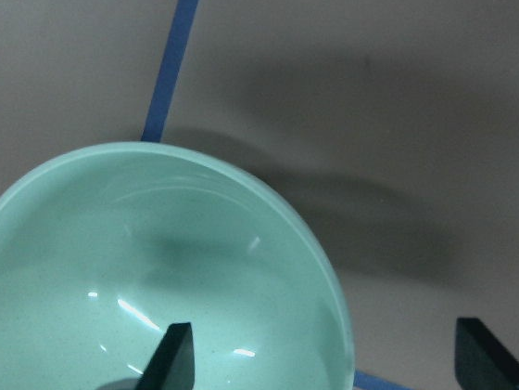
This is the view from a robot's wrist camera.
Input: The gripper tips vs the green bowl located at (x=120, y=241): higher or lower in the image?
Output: The gripper tips are lower in the image.
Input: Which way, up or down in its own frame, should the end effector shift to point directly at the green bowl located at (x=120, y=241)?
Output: The gripper should go up.
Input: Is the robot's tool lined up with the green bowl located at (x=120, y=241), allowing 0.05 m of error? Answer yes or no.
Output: no
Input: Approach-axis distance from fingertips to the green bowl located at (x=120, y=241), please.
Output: 0.045 m or so.
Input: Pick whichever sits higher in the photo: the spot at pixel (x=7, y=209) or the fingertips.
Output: The spot at pixel (x=7, y=209) is higher in the photo.
